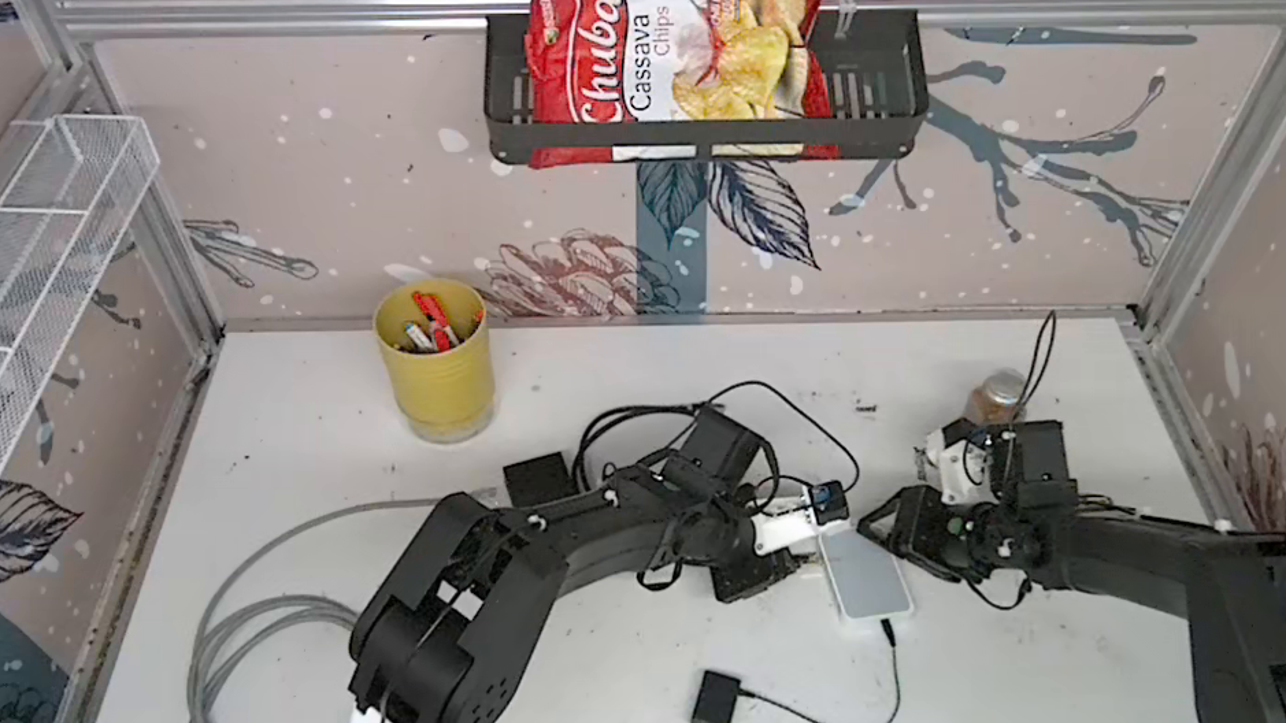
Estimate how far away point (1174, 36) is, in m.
1.00
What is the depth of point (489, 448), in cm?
111.3
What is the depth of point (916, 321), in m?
1.27
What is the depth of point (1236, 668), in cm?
51.9
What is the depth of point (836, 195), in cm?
115.6
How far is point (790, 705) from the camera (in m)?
0.92
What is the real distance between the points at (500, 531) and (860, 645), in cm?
47.1
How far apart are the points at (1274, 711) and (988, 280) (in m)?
0.80
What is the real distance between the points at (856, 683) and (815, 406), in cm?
33.7
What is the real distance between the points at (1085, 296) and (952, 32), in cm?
42.4
